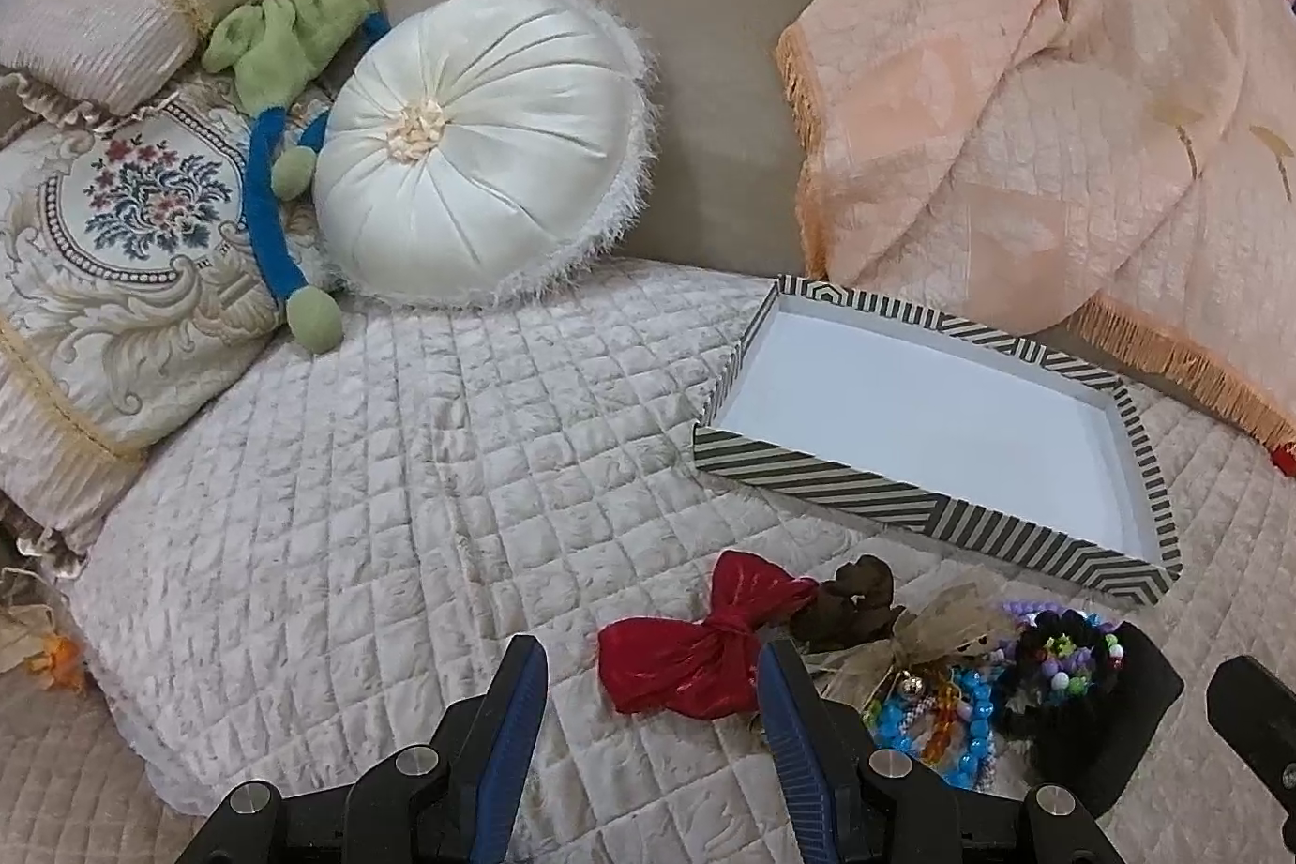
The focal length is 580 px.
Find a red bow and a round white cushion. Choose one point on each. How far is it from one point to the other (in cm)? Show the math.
Red bow: at (654, 663), depth ≈ 24.7 cm
Round white cushion: at (487, 146), depth ≈ 43.2 cm
Gap across the image ≈ 42.7 cm
Depth gap = 43.2 - 24.7 = 18.5 cm
Straight-line distance = √(gap across the image² + depth gap²) = √(42.7² + 18.5²) = 46.5 cm
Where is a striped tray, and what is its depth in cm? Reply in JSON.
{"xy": [1137, 561], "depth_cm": 24.9}
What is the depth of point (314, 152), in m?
0.48
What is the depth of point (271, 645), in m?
0.28
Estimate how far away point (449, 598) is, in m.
0.30
